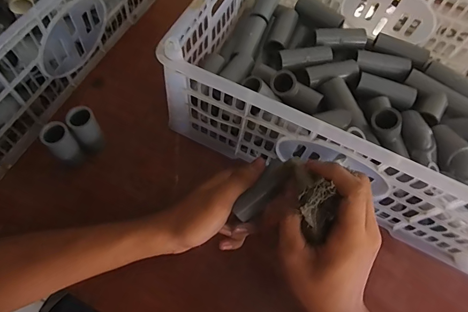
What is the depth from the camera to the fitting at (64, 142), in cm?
38.6
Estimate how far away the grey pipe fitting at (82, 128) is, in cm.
39.7
